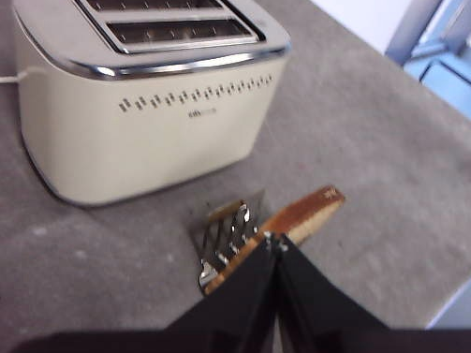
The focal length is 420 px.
1. Does the toaster at pixel (149,80) sit on the left-hand side of the gripper in this picture? Return JSON.
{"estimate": true}
2. In the picture from the camera on the wrist, what's the up/down difference between the toaster at pixel (149,80) and the gripper's direction line? (Unit: cm) Return JSON. Use signs: + is down.
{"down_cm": -1.3}
3. Give me the depth of the toaster at pixel (149,80). (Unit: cm) Return JSON.
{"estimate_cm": 34.7}
